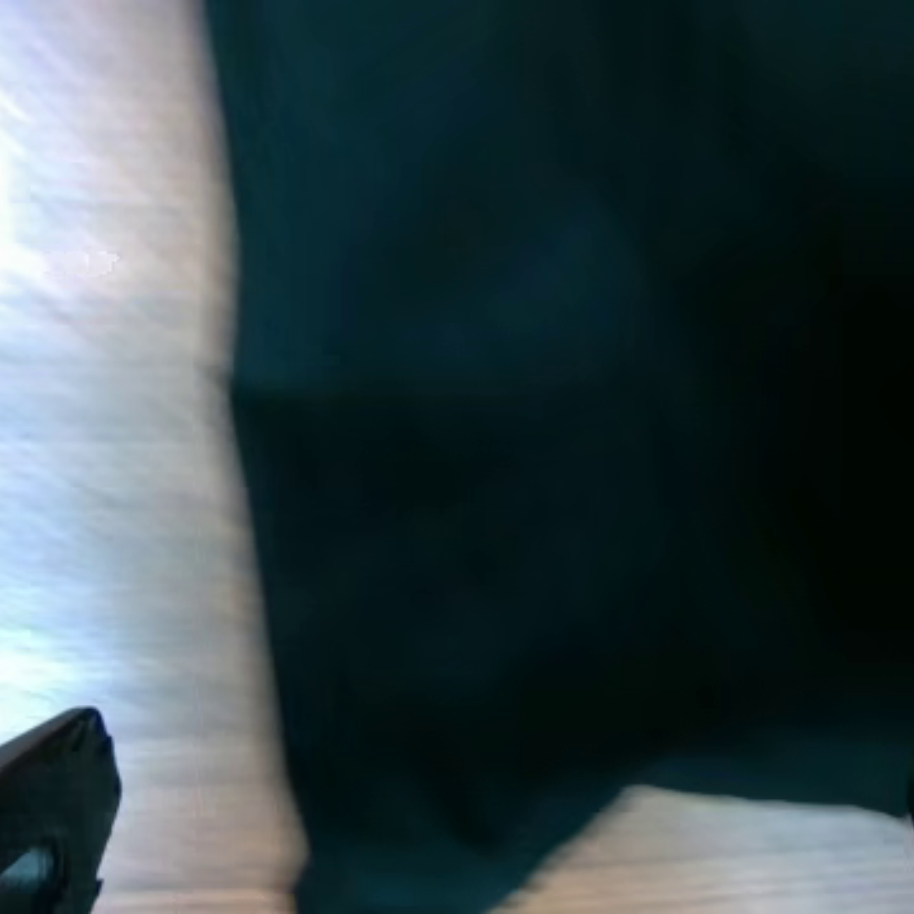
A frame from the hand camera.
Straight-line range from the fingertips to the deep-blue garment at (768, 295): 4.0 inches.
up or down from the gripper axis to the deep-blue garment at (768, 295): Up.
